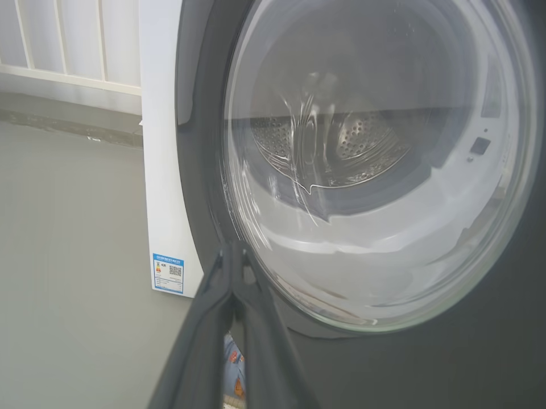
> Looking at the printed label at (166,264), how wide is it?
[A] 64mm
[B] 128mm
A
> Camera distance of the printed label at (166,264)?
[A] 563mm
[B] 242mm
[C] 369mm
A
